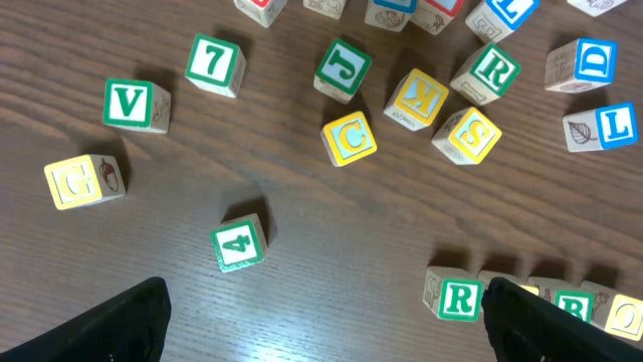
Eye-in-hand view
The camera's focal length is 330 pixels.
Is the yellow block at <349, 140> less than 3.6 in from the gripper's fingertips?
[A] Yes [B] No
B
